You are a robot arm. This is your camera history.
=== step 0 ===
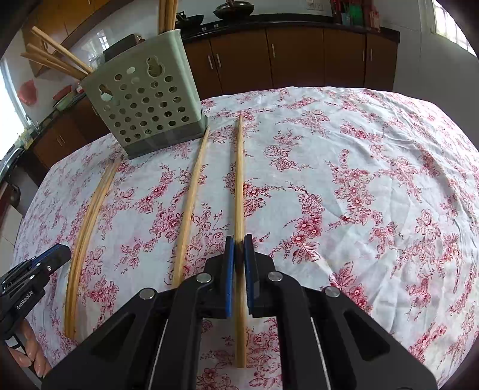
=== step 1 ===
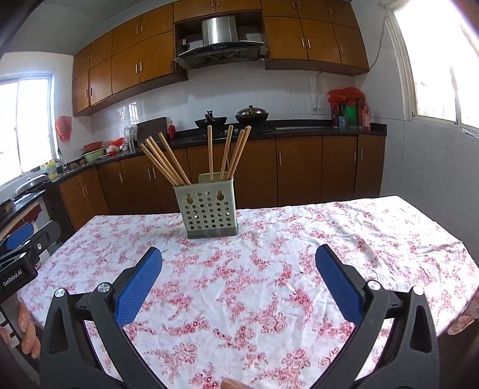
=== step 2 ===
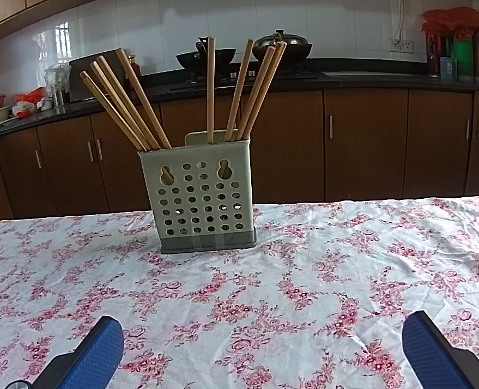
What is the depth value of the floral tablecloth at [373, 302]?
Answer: Depth: 11.9 inches.
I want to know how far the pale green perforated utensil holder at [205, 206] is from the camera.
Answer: It's roughly 16.0 inches from the lens.
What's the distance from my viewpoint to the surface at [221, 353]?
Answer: It's roughly 10.5 inches from the lens.
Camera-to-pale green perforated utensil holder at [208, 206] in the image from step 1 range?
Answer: Depth: 15.8 inches.
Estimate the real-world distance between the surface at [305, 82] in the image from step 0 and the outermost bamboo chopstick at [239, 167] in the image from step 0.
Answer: Around 52.7 inches.
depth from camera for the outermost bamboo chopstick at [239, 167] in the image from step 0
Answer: Roughly 6.9 inches.
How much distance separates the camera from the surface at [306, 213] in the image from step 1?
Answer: The camera is 19.5 inches from the surface at [306, 213] in the image from step 1.
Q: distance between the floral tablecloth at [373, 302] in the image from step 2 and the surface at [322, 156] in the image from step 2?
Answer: About 50.4 inches, straight-line.
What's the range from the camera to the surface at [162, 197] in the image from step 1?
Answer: Approximately 65.5 inches.
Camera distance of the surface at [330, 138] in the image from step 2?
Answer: The depth is 58.6 inches.
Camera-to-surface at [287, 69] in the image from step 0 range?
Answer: 41.4 inches, roughly.
